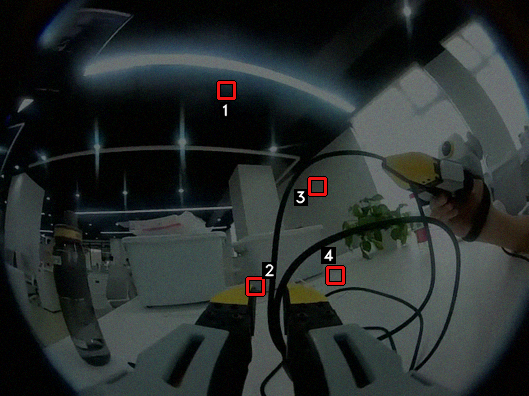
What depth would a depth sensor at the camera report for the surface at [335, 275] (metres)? 0.67m
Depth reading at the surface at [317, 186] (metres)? 3.49m
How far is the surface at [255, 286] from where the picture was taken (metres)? 0.70m
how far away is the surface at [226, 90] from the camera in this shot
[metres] 1.97m
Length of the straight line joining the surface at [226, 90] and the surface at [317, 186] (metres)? 2.48m
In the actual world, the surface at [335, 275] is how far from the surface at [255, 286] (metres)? 0.35m
